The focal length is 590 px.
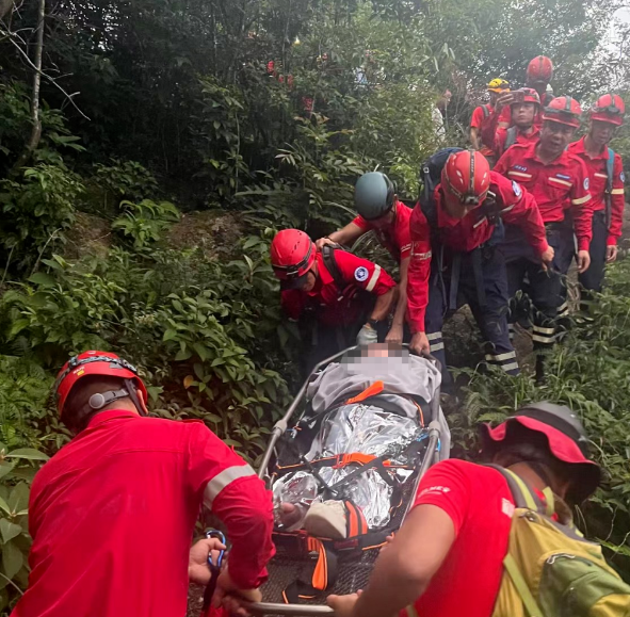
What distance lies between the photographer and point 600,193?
231 inches

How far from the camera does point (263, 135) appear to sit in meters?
8.06

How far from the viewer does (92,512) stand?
186 cm

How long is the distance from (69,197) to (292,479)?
15.6 feet

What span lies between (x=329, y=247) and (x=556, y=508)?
10.6ft

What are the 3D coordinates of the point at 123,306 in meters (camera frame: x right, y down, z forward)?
(-1.67, -0.02, 5.16)

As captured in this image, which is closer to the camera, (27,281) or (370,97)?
(27,281)

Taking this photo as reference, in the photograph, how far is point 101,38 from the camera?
886 cm

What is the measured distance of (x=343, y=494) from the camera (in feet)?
9.63

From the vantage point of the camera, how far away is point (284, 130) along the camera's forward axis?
8056 mm

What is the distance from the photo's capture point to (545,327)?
5.45m

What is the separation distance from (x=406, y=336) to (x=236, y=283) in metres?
1.73

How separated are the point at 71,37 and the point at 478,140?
598 cm

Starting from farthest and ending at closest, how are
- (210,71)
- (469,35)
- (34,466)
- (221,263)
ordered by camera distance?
(469,35)
(210,71)
(221,263)
(34,466)

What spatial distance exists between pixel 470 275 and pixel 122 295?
3011 mm

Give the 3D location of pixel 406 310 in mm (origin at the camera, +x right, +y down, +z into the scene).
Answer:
(724, 16, 4712)

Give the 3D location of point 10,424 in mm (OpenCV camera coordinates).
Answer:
(-1888, 719, 3670)

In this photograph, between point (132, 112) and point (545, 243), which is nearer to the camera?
point (545, 243)

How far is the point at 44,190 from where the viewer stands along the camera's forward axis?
6.16 metres

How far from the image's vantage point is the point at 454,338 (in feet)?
20.4

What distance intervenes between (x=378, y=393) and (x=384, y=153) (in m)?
4.93

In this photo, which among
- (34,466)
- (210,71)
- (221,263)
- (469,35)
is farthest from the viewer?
(469,35)

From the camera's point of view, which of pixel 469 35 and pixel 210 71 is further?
pixel 469 35
